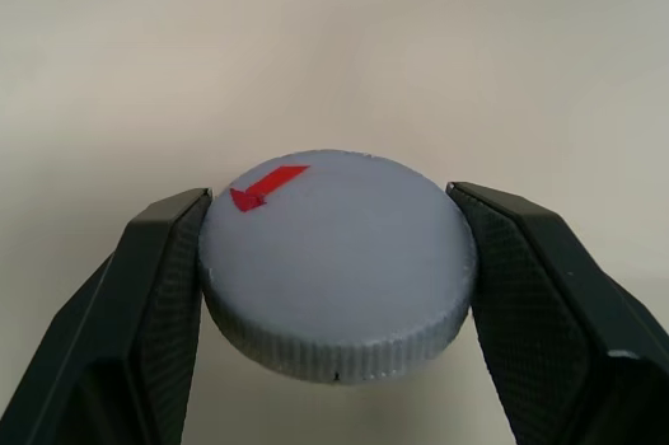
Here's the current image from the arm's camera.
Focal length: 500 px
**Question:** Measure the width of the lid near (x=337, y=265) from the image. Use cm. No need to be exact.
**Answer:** 4

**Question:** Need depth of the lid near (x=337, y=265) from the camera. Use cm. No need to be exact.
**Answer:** 8

